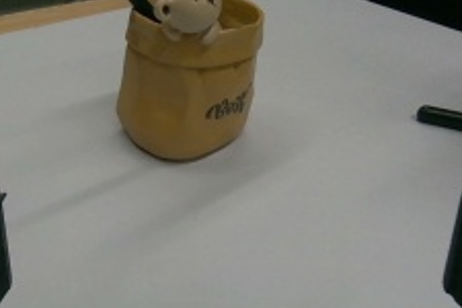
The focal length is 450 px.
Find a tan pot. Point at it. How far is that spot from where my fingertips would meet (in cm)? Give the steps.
Where the fingertips would meet: pixel (219, 210), depth ≈ 11.4 cm
Tan pot: pixel (185, 97), depth ≈ 23.9 cm
Ahead = object depth - fingertip depth = 23.9 - 11.4 = 12.5 cm
Right of the fingertips ≈ -0.7 cm
Down from the fingertips ≈ -5.2 cm
Straight-line distance = √(ahead² + right² + down²) = √(12.5² + (-0.7)² + (-5.2)²) = 13.6 cm
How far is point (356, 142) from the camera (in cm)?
30.0
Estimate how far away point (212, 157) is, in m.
0.28
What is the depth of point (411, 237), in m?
0.23
